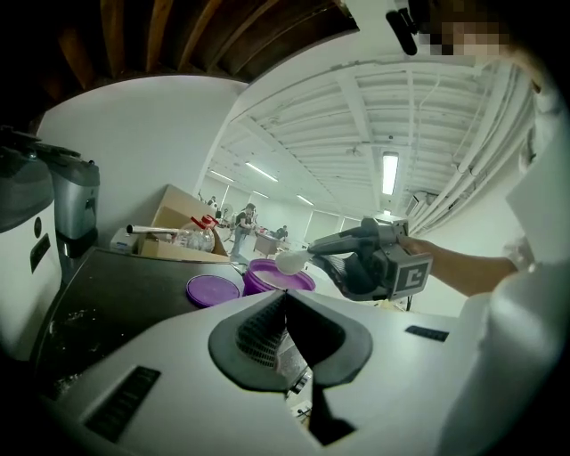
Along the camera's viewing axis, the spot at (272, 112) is 1.62 m out.
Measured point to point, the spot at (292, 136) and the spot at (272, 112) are 0.59 m apart.
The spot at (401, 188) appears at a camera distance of 2.02 m.
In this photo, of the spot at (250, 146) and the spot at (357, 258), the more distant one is the spot at (250, 146).
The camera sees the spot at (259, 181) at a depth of 4.68 m.
